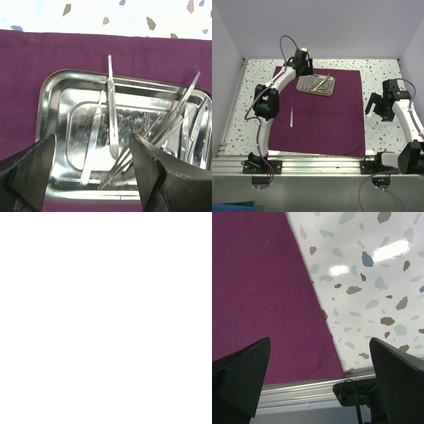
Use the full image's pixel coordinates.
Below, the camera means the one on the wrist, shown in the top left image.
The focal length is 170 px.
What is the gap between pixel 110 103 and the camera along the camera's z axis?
0.741ft

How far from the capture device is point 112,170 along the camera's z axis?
232 millimetres

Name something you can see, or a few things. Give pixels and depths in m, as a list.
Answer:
- small shiny rectangular steel tray (46, 111): 0.210 m

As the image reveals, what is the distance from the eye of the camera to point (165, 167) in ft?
0.255

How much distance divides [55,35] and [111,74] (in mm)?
86

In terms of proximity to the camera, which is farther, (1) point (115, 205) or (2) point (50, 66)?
(1) point (115, 205)

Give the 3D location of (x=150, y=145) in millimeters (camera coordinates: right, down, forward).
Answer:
(28, 26, 111)

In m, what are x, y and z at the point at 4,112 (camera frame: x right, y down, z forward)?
(-0.122, 0.007, 0.204)

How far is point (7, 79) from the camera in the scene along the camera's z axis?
0.203 meters

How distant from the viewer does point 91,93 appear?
22.2 cm

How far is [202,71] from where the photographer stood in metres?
0.254

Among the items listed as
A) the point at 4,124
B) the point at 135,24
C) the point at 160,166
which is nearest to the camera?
the point at 160,166

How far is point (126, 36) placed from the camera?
0.231m

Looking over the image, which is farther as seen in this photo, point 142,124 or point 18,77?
point 142,124

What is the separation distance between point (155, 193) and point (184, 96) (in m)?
0.188

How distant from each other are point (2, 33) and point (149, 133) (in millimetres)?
224

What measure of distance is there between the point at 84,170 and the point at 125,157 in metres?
0.057

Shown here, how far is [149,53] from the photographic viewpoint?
237 millimetres
